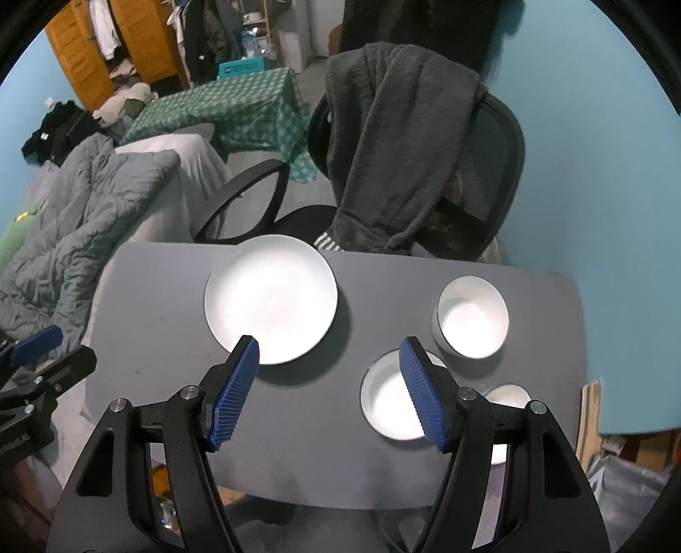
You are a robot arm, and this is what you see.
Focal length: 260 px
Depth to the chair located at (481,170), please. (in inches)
13.7 inches
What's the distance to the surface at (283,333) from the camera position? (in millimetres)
331 millimetres
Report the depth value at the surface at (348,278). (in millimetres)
367 millimetres
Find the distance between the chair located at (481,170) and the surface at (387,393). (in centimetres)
36.7 centimetres
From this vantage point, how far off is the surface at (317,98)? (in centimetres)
161.5 centimetres
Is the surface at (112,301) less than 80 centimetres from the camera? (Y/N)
Y
